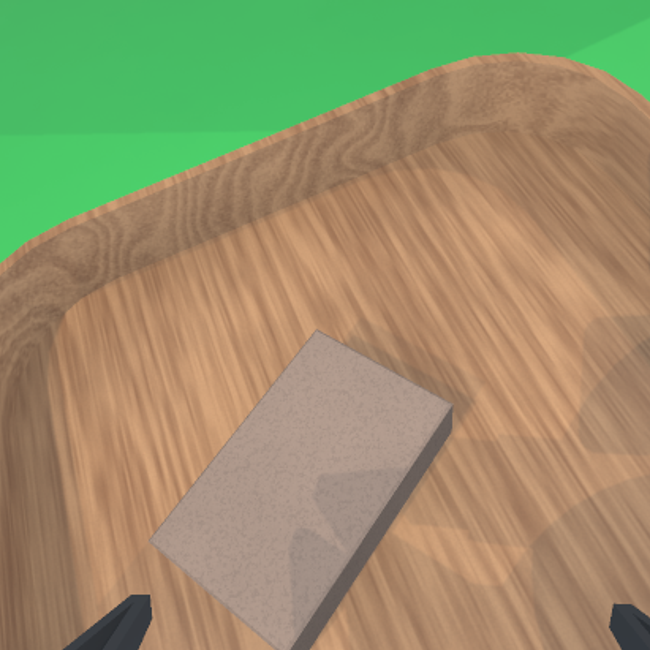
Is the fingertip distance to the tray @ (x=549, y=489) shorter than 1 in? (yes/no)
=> no
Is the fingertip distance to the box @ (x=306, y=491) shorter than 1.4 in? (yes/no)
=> no
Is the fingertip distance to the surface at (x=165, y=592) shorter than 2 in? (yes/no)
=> no
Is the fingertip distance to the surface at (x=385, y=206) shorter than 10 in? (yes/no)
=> yes
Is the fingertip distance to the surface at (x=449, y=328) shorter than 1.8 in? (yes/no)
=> no
